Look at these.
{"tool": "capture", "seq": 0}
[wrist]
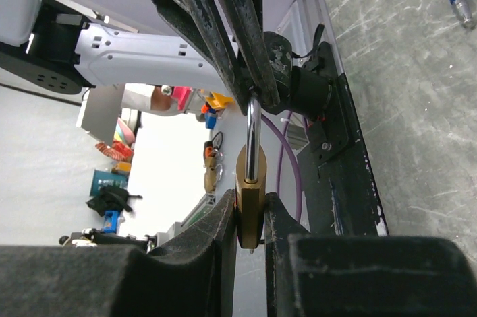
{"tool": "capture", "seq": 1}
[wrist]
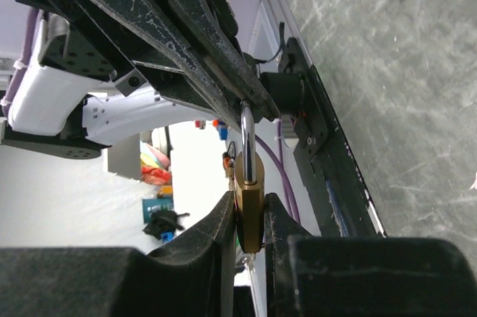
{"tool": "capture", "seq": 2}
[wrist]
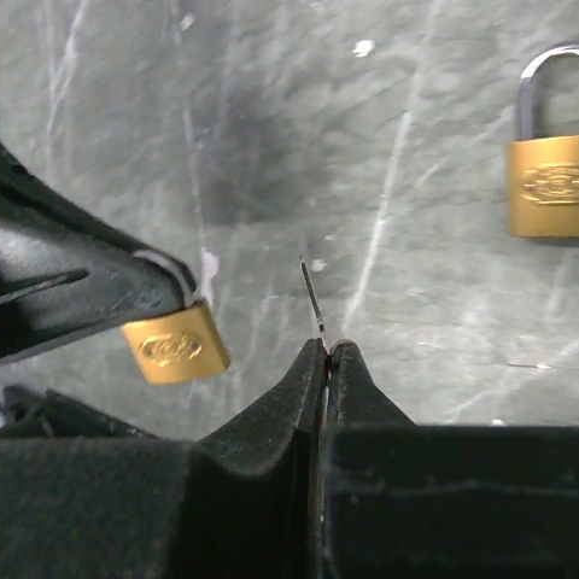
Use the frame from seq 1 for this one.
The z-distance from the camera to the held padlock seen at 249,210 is 11.4 centimetres.
